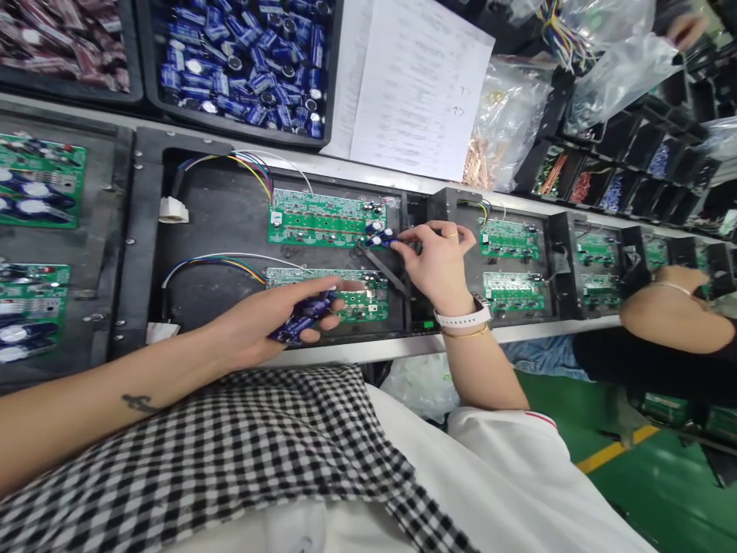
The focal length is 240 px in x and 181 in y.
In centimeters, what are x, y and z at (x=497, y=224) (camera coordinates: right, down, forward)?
(24.6, -13.1, 45.2)

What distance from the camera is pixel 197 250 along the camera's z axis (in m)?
0.27

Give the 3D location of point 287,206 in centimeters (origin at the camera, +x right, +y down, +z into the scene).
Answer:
(-10.5, -12.0, 31.2)

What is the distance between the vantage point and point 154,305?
25.2 cm

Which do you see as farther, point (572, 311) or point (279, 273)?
point (572, 311)

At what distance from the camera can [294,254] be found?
12.11 inches

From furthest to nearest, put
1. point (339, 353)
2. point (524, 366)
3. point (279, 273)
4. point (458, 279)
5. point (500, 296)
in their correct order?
1. point (524, 366)
2. point (500, 296)
3. point (339, 353)
4. point (279, 273)
5. point (458, 279)

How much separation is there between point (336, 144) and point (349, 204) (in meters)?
0.14

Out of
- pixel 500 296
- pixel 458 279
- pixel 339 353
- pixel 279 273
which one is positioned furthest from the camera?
pixel 500 296

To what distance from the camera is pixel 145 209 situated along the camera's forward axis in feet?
0.73

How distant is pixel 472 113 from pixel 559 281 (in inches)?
17.71

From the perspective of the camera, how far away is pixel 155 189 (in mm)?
228

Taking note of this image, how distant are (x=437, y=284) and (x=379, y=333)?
127 millimetres

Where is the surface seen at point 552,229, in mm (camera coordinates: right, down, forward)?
(388, -130, 495)

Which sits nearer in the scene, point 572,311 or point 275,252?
point 275,252

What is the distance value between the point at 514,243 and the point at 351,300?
36.4 centimetres

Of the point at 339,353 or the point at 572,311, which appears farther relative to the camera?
the point at 572,311

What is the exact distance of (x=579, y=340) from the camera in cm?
126.2

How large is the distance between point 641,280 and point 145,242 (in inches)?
38.22

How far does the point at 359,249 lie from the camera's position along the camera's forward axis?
0.33 meters

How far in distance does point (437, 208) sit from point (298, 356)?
1.143ft

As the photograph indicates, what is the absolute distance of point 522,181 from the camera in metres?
0.49

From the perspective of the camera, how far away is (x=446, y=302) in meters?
0.28
